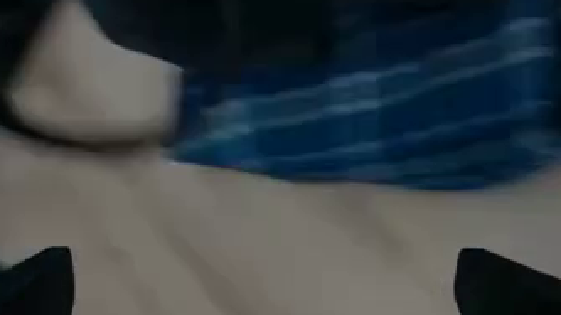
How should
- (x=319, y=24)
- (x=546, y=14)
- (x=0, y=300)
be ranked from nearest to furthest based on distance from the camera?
(x=0, y=300), (x=546, y=14), (x=319, y=24)

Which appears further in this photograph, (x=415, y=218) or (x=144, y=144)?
(x=144, y=144)

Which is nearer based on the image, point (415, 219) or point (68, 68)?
point (415, 219)

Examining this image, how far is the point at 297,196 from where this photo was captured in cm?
42.6

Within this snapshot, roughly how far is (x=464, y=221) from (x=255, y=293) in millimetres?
165

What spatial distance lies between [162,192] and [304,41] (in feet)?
0.666

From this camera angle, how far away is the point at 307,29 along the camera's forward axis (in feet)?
1.229

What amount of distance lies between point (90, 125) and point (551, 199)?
424mm

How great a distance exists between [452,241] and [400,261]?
37mm

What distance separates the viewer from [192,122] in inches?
17.68

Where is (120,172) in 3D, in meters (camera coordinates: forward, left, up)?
(0.524, 0.158, -0.015)

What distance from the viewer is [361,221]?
398 millimetres

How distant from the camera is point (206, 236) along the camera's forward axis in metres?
0.460

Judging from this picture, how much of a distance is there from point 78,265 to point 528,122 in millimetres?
425

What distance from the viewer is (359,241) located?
1.296 ft

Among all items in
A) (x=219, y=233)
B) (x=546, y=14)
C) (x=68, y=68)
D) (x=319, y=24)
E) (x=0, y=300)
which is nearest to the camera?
(x=0, y=300)

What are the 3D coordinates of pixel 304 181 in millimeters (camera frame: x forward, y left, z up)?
(422, -17, -18)

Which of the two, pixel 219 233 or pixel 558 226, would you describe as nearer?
pixel 558 226

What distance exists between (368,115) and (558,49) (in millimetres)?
109

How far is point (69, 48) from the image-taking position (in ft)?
1.955

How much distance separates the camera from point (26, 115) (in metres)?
0.619

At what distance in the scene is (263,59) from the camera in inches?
15.40

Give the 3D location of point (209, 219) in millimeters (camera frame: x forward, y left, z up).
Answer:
(462, 61, -53)
